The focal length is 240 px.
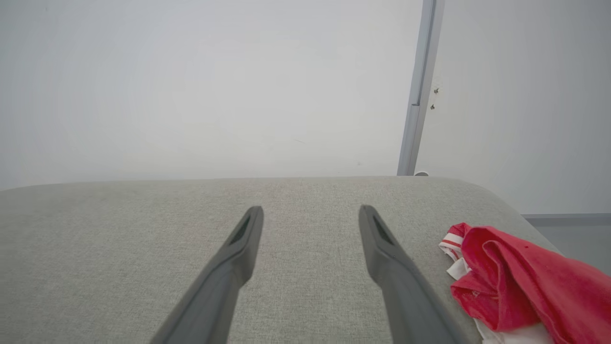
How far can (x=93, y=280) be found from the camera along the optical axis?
24.2cm

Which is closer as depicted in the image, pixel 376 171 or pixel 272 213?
pixel 272 213

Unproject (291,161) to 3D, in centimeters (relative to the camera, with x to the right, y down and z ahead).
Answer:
(-3.5, -2.5, 62.2)

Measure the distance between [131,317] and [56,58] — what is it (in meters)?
0.637

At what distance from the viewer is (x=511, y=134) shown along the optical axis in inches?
23.28

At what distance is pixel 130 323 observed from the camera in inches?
8.01

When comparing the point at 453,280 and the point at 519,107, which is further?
the point at 519,107

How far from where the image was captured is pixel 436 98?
0.556 meters

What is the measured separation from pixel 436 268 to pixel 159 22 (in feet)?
2.109

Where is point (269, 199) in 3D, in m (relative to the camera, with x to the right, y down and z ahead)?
(-0.053, 0.044, 0.364)

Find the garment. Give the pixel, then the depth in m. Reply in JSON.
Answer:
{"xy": [520, 282], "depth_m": 0.159}

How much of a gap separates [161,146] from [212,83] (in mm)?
225

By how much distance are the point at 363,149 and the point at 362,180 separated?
0.206 metres

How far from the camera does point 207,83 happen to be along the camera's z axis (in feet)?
1.751

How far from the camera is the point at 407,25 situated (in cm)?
47.6

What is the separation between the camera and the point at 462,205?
1.139ft

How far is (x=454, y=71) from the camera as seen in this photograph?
0.526m

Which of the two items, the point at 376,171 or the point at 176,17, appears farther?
the point at 376,171
